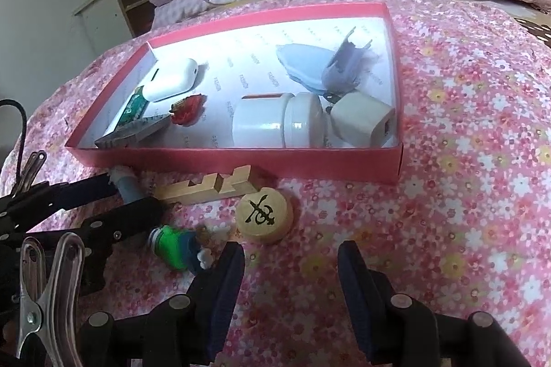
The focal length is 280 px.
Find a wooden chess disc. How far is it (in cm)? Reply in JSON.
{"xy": [265, 216], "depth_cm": 14.2}
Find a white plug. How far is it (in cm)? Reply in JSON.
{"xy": [361, 121], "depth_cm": 14.4}
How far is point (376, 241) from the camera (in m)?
0.132
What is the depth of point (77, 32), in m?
1.093
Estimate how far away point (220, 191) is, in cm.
15.4
